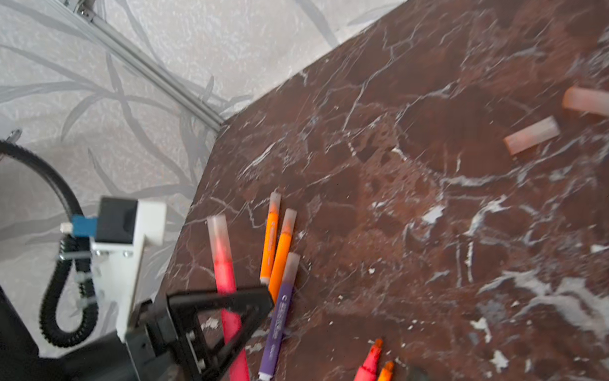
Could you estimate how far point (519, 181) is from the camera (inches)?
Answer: 11.3 in.
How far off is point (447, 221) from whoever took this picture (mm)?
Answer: 312 mm.
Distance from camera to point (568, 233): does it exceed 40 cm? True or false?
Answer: False.
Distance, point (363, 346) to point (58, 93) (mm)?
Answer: 714 mm.
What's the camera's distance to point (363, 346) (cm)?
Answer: 30.8 cm.
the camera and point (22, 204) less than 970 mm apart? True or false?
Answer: True.
